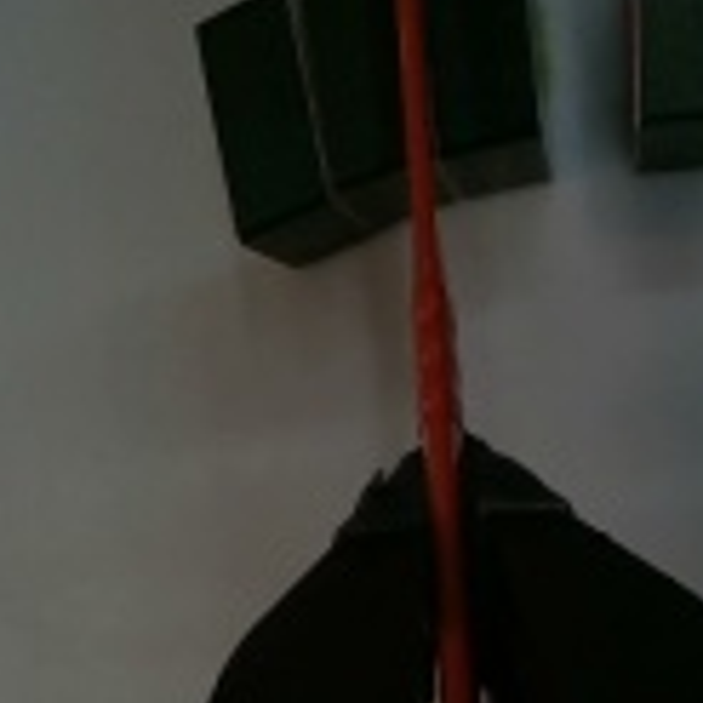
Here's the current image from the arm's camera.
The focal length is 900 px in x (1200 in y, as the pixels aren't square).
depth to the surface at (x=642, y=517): 7 inches
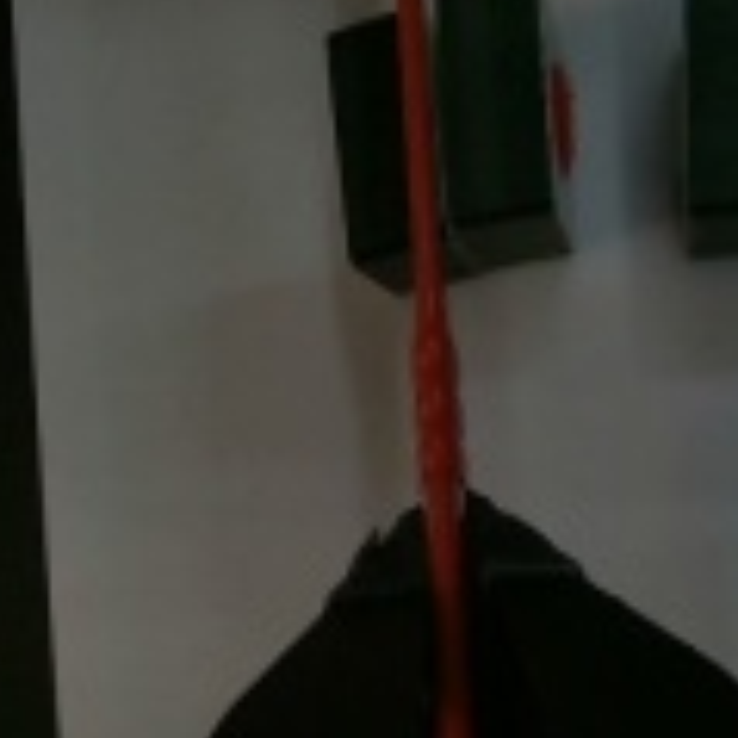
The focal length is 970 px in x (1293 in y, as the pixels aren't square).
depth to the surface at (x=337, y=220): 9 inches
